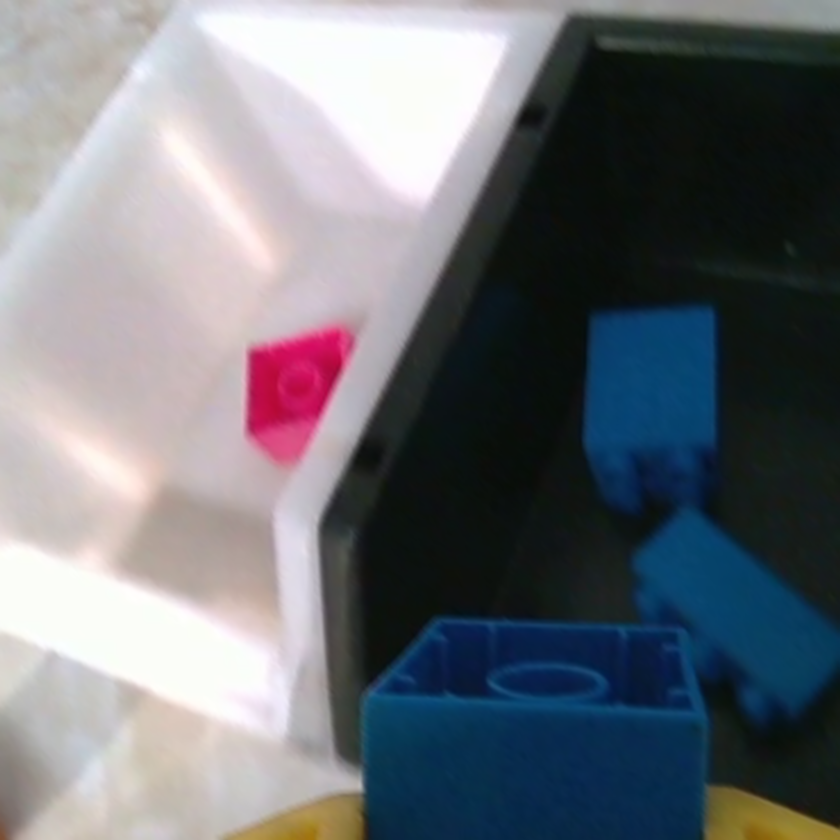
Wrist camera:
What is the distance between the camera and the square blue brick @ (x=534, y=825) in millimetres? About 79 mm.
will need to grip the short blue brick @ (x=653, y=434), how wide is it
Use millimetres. About 31 mm.
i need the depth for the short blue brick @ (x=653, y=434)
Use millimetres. About 211 mm.
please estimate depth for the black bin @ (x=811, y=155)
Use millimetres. About 212 mm.
